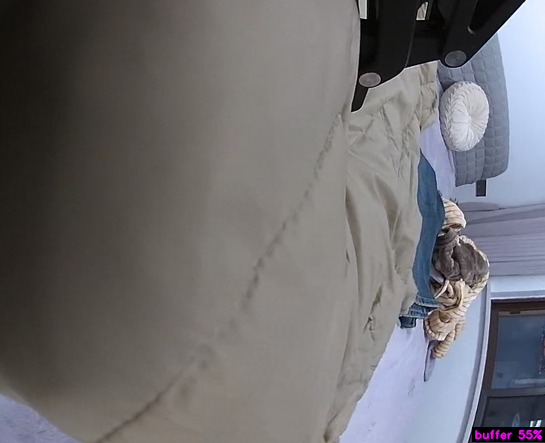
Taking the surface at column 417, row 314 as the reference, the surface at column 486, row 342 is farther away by seventy-six centimetres.
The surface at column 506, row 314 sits one hundred forty-two centimetres from the camera.
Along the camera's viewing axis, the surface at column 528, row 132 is one hundred twenty-six centimetres out.
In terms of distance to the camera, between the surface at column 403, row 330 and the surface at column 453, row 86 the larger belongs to the surface at column 453, row 86.
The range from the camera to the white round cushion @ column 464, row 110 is one hundred six centimetres.
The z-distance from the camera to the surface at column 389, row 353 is forty-nine centimetres.
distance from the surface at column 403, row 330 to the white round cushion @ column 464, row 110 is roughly one hundred eleven centimetres
